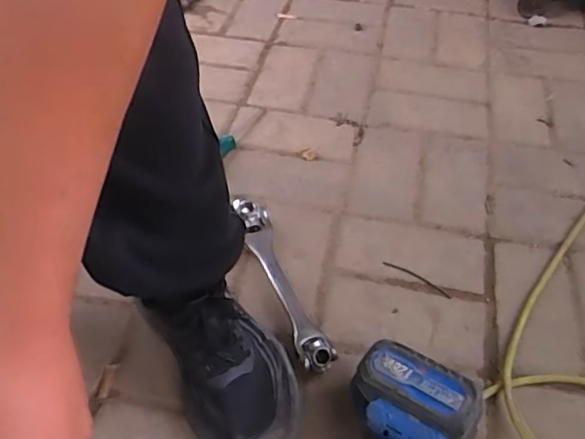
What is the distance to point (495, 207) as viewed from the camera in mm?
721

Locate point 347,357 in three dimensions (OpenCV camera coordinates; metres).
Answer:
(0.059, 0.147, 0.595)

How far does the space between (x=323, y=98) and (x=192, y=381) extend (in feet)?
1.73

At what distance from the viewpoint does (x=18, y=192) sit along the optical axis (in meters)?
0.25

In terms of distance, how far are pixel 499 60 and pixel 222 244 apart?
2.539 ft

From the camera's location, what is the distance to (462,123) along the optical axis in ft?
2.84

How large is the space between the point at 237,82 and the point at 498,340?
0.59m

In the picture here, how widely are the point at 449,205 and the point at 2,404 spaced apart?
1.939ft

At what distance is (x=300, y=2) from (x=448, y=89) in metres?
0.37

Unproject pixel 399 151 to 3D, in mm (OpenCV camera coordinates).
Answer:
(156, -100, 807)

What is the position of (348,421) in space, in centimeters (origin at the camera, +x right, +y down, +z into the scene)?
(5.5, 19.6, 54.0)

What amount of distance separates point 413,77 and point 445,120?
0.14 metres

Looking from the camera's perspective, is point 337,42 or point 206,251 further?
point 337,42

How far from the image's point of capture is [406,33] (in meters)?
1.07

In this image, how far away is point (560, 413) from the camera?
1.821 feet

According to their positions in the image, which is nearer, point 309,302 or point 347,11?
point 309,302

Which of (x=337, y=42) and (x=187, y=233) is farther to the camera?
(x=337, y=42)

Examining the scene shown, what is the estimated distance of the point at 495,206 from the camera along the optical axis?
72.1 cm

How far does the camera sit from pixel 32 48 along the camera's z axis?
22.2 cm

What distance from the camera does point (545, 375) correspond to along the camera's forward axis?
582 millimetres

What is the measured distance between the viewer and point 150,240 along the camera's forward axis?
0.49 m

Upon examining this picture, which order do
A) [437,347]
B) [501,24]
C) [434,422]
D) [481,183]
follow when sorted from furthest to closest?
[501,24], [481,183], [437,347], [434,422]

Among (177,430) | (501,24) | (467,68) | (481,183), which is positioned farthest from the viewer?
(501,24)
